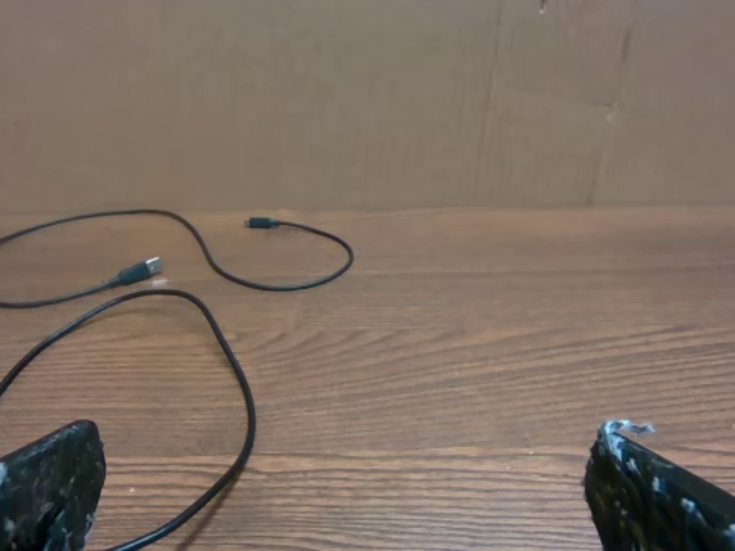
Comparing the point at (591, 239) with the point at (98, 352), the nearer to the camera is the point at (98, 352).
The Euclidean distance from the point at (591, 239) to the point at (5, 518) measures 572 millimeters.
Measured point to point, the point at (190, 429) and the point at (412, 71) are 433 millimeters apart.
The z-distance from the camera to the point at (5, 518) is 67 millimeters.
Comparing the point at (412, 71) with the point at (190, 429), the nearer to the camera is the point at (190, 429).
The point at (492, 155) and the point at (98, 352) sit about 467 millimeters from each other.
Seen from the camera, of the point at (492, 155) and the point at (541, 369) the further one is the point at (492, 155).
